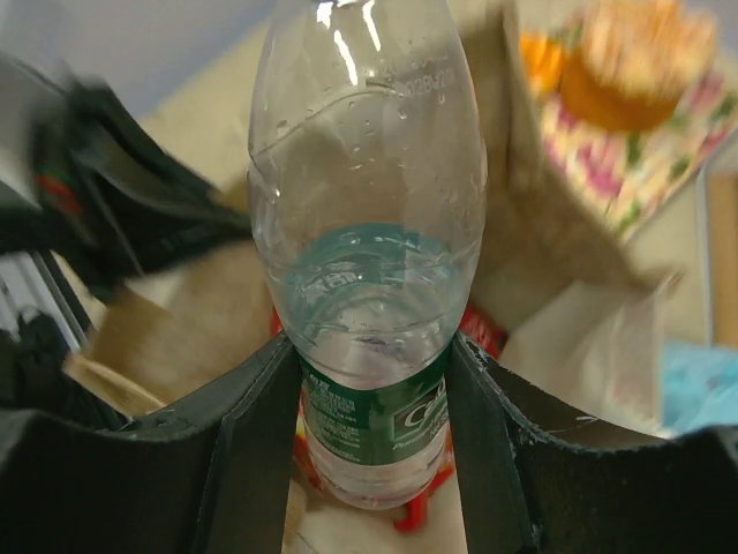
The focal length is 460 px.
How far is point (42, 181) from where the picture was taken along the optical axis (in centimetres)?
19.2

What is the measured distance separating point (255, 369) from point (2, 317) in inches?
22.25

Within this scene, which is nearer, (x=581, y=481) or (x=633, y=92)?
(x=581, y=481)

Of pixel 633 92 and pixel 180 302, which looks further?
pixel 633 92

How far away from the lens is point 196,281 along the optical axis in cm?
29.5

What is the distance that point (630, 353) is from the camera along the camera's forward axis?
0.706ft

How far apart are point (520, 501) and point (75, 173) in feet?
0.711

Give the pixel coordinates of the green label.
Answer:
[376,421]

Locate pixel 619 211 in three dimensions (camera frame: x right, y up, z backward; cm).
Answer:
(23.3, 7.0, -43.4)

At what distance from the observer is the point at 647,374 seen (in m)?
0.204

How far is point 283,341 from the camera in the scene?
0.130m

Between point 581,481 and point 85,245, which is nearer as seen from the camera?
point 581,481

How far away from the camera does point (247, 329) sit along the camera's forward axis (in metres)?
0.317

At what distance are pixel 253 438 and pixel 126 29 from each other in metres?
0.634

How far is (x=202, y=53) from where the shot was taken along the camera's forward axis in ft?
2.031

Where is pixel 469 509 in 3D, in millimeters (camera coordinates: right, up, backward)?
(21, -52, -103)

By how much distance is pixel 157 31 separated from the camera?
566mm

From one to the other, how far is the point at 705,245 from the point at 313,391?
0.429 meters
